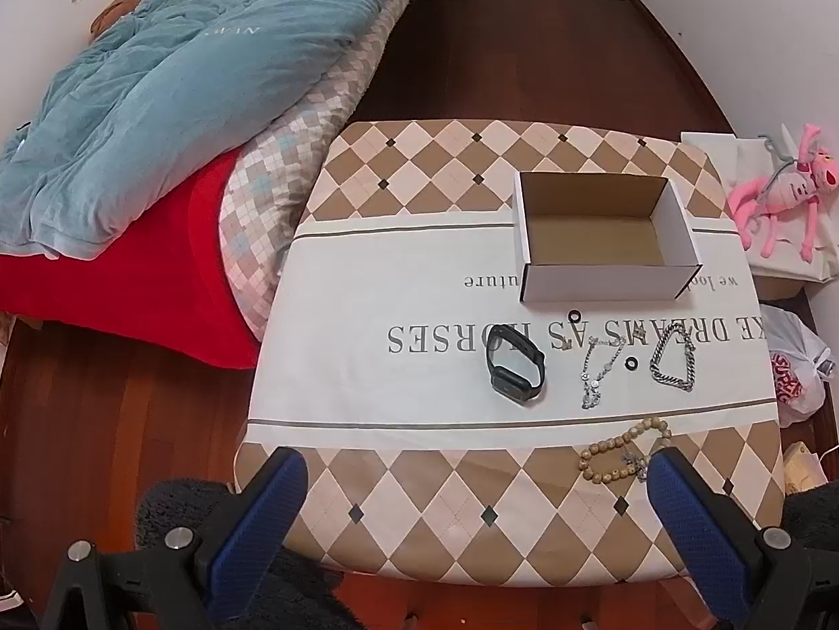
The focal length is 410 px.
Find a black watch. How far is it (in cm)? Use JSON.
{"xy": [507, 384], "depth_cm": 36.8}
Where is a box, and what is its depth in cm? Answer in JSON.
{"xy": [593, 235], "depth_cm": 45.8}
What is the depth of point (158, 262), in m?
0.463
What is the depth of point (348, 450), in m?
0.365
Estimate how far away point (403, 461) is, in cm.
36.1
